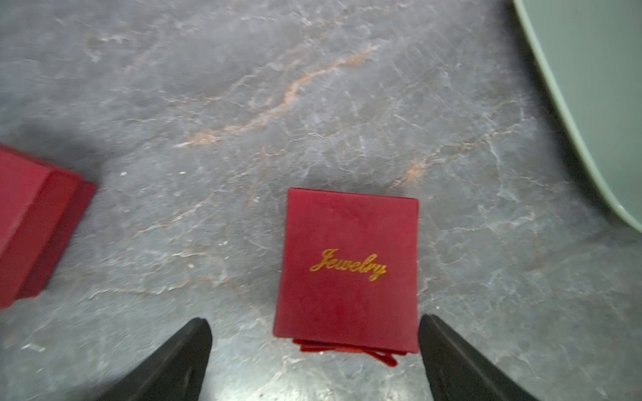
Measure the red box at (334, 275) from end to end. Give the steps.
True size ≈ 8.0 cm
Opposite edges: (282, 271), (416, 283)
Size in the image = √((416 - 282)² + (283 - 271)²) = 135 px
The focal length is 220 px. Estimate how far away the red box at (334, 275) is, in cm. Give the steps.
Depth = focal length · true size / size in the image = 220 · 8.0 / 135 = 13.0 cm
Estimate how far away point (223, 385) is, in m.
0.145
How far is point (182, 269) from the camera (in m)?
0.160
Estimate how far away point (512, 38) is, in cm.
18.5
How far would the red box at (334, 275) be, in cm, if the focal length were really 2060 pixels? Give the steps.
Depth = focal length · true size / size in the image = 2060 · 8.0 / 135 = 122.1 cm
